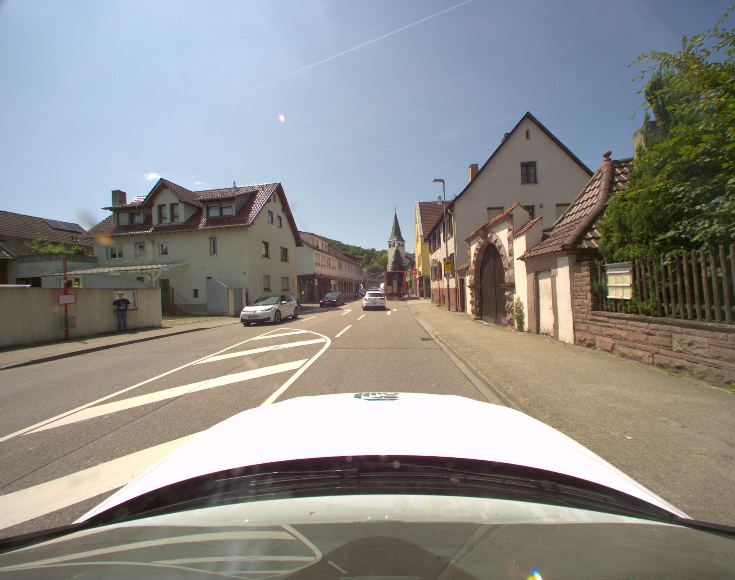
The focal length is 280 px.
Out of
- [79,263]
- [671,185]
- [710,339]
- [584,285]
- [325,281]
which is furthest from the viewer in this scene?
[325,281]

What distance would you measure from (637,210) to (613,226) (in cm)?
49

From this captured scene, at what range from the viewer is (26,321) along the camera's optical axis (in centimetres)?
926

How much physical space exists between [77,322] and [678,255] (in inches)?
688

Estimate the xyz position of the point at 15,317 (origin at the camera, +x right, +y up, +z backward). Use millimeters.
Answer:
(-11723, -962, -9036)

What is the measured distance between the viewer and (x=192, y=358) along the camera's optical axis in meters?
6.64

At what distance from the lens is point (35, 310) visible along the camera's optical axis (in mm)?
9483

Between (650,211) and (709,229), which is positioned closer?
(709,229)

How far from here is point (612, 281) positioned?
5.32 meters

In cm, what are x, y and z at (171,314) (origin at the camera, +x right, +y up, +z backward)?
(-1526, -195, -2088)

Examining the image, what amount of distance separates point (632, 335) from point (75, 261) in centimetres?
3317

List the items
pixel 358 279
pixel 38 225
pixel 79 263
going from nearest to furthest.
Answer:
pixel 79 263 < pixel 38 225 < pixel 358 279

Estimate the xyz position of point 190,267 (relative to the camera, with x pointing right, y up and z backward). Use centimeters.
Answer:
(-1469, 166, -2216)

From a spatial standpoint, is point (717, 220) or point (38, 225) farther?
point (38, 225)

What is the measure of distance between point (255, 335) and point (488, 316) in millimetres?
10012

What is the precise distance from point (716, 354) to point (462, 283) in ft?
42.4

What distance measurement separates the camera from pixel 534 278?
7966mm

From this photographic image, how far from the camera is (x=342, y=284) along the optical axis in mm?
49541

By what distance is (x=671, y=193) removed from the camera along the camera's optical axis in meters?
4.44

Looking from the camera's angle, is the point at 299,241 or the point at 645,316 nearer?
the point at 645,316

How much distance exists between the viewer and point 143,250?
2272cm

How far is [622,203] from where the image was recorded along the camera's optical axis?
514 cm

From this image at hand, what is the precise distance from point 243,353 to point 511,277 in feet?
28.2
